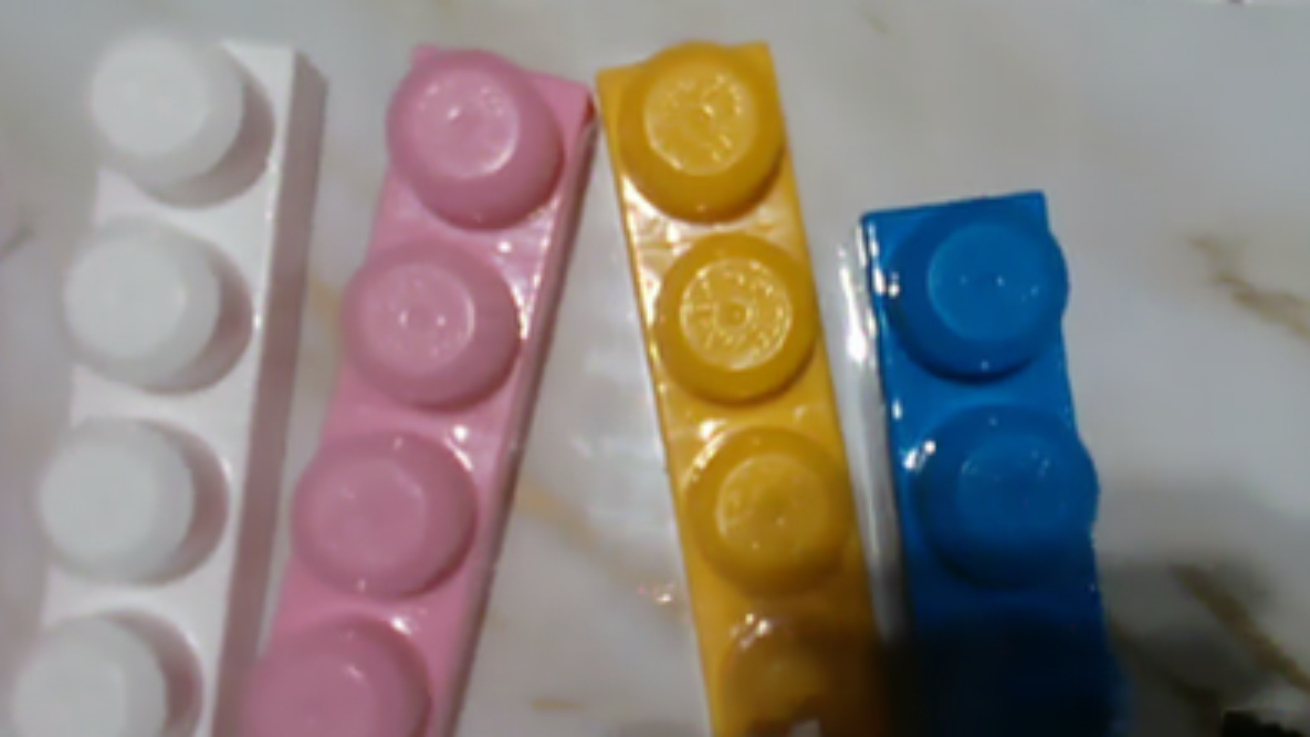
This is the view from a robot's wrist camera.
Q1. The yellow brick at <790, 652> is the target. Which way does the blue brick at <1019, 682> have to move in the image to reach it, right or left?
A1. Left

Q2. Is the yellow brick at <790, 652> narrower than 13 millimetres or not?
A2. No

